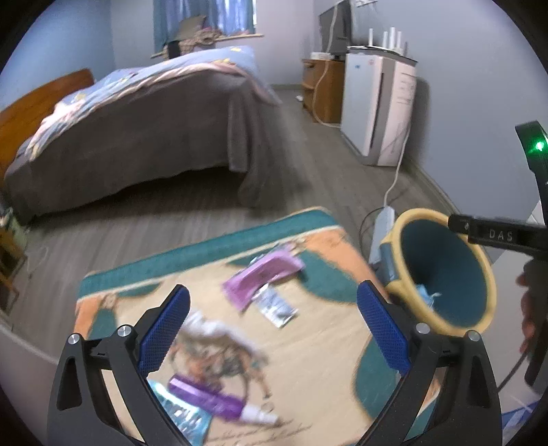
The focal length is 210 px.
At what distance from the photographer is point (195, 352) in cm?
22.3

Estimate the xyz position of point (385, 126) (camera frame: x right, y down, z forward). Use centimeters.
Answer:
(52.3, -47.1, 81.3)

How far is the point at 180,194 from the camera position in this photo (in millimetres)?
830

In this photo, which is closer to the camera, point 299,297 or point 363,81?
point 299,297

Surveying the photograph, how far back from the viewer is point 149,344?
0.205 ft

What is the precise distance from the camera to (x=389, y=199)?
782 mm

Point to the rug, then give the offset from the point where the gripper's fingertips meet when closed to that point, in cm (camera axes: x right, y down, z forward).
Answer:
(206, 254), offset (-10.6, 0.9, 18.5)

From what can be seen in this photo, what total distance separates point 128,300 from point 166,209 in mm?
578

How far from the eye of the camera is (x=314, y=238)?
336 mm

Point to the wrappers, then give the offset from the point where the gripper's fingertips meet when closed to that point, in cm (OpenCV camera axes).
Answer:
(262, 280), offset (-1.6, 3.9, 15.2)

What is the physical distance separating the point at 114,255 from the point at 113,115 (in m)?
0.516

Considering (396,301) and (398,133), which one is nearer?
(396,301)

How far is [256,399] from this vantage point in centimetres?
18.2

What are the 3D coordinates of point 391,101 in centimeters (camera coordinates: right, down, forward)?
(53.0, -56.2, 71.6)

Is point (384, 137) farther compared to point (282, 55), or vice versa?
point (282, 55)

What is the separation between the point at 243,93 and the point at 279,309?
577 millimetres

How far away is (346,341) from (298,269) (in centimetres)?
11.8

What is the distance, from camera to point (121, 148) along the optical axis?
595mm

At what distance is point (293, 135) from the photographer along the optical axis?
123.2 centimetres
